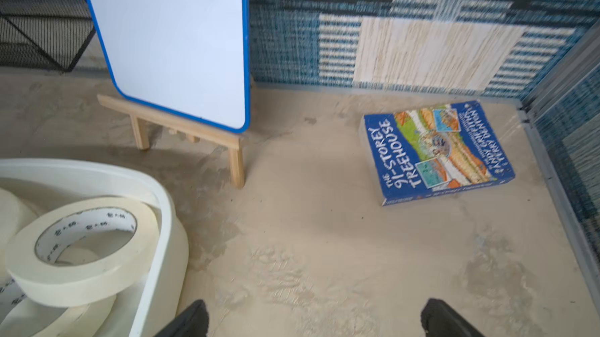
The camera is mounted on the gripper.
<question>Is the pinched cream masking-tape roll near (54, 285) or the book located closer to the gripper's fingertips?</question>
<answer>The pinched cream masking-tape roll.</answer>
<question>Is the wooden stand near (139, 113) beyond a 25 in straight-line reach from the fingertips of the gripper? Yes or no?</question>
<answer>No.</answer>
